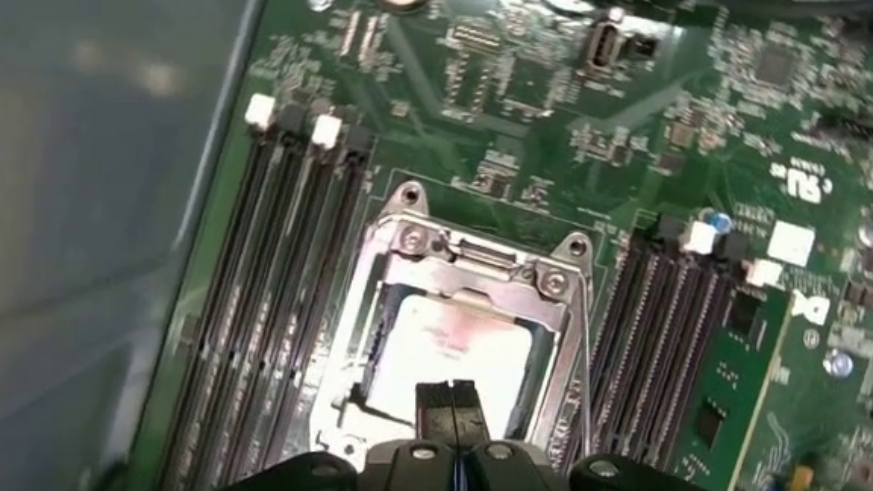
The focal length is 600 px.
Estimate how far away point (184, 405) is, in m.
0.194
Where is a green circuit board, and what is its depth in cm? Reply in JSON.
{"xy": [529, 141], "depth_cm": 19.3}
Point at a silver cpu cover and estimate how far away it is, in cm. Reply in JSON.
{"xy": [449, 303], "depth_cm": 18.7}
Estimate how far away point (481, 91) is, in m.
0.193
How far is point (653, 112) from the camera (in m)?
0.192
